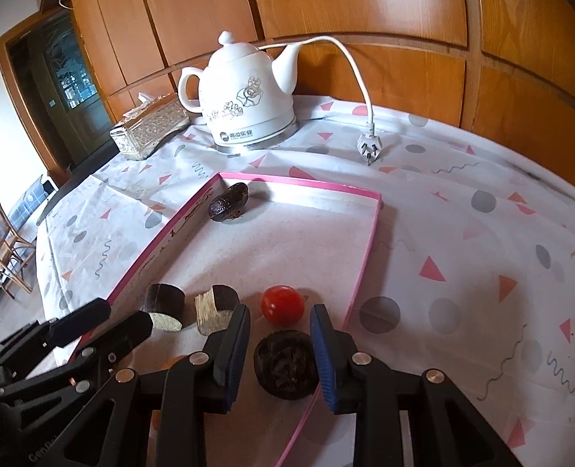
distance from camera to the surface at column 316, row 88 - 41.1 centimeters
the surface at column 316, row 88 → the surface at column 213, row 347 length - 46.1 centimeters
viewer distance to the surface at column 455, row 79 - 25.6 centimeters
camera range to the surface at column 372, row 122 - 27.7 centimeters
the surface at column 332, row 389 z-depth - 6.8 centimeters
